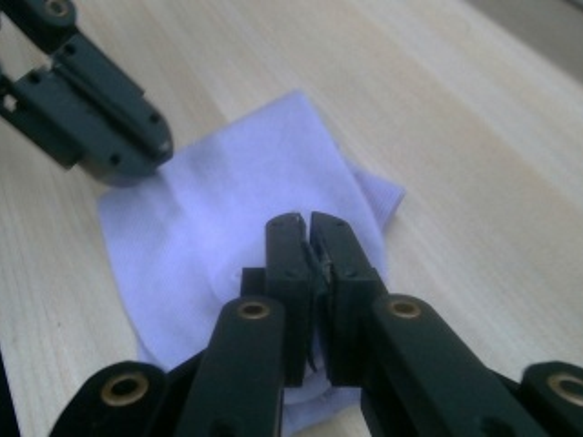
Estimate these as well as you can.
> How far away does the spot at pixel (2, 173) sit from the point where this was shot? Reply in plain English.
It's about 15.9 cm away.
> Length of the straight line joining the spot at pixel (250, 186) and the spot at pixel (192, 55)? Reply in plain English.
The distance is about 9.7 cm.
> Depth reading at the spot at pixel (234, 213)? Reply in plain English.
It's 11.5 cm away.
